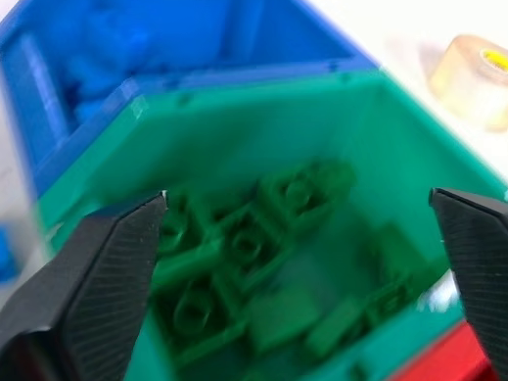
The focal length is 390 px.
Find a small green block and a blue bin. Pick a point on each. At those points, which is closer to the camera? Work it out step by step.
Small green block: at (339, 325), depth ≈ 17.3 cm
Blue bin: at (102, 33), depth ≈ 20.9 cm
Comparison: 17.3 < 20.9
Closer: small green block
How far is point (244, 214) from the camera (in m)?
0.188
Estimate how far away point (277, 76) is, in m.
0.178
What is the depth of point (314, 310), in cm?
17.8
